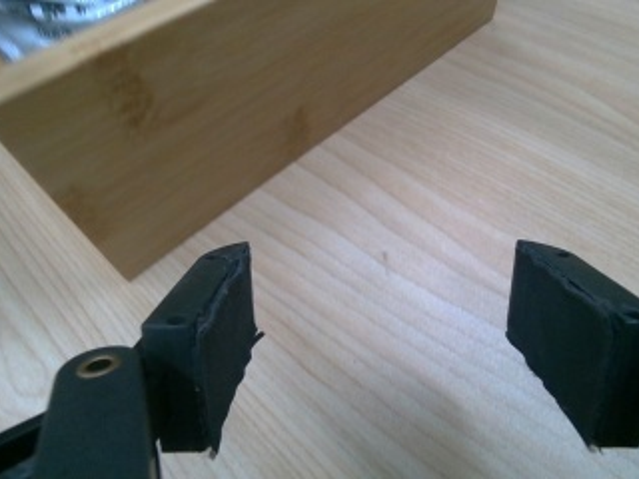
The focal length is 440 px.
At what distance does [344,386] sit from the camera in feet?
0.42

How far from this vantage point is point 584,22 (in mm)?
227

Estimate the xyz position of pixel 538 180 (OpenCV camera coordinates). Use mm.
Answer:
(87, -23, 167)

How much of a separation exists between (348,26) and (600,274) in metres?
0.13

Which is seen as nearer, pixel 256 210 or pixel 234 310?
pixel 234 310

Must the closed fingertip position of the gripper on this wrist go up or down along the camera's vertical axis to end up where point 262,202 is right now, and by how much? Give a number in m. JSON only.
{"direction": "up", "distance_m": 0.021}

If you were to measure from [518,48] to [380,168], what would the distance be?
0.11m

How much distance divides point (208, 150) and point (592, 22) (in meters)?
0.22

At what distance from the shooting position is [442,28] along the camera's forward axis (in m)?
0.20

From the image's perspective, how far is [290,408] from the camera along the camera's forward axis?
127mm

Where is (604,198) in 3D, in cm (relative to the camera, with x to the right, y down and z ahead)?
(11.0, -1.6, 16.0)

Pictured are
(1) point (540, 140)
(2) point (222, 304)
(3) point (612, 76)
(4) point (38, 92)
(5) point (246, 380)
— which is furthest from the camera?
(3) point (612, 76)

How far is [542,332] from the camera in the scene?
8.2 cm

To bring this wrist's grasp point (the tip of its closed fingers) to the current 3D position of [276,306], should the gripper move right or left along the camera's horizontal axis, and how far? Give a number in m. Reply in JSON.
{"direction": "left", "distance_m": 0.029}

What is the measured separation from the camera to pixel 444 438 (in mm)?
118

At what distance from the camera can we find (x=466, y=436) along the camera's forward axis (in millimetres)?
118

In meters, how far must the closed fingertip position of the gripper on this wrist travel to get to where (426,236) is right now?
0.05

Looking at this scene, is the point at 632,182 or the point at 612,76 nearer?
the point at 632,182

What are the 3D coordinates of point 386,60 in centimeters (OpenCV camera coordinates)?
(3.0, -7.8, 18.8)

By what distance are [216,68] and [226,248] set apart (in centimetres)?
6.6

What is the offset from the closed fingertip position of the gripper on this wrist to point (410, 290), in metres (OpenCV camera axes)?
(0.015, 0.011, 0.033)

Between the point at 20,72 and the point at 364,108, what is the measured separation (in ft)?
0.43

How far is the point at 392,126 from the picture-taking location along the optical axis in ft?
0.63

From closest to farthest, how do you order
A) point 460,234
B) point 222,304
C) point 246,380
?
point 222,304 → point 246,380 → point 460,234

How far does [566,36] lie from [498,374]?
0.629 feet

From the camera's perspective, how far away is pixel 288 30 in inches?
5.57

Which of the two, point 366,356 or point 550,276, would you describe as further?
point 366,356
